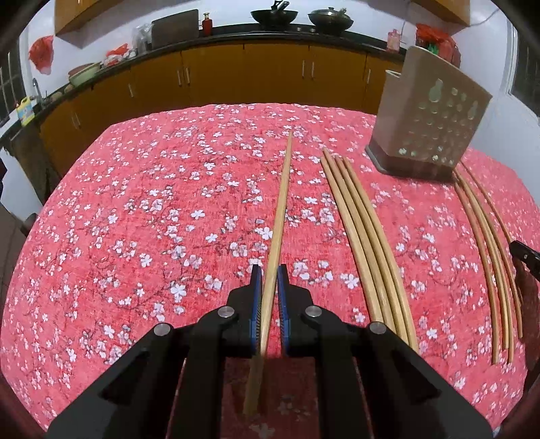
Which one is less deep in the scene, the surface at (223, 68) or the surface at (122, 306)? the surface at (122, 306)
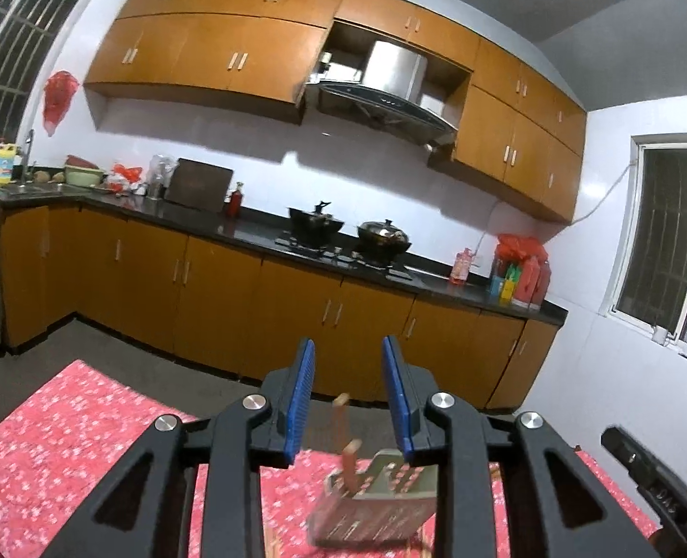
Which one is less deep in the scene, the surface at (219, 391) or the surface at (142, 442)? the surface at (142, 442)
